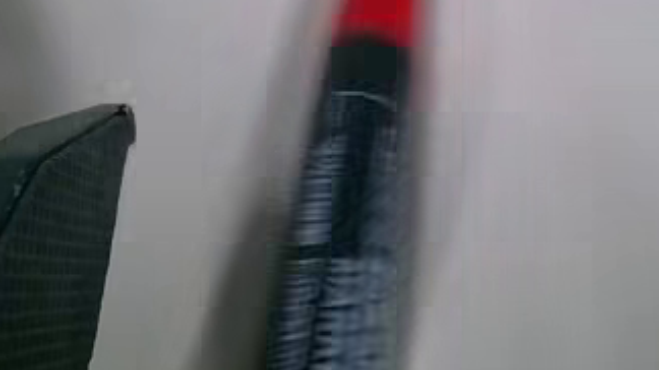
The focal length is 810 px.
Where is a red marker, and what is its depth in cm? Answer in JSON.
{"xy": [334, 328], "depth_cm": 11.3}
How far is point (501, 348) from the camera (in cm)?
12.1
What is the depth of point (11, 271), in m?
0.066
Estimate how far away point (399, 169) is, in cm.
13.5
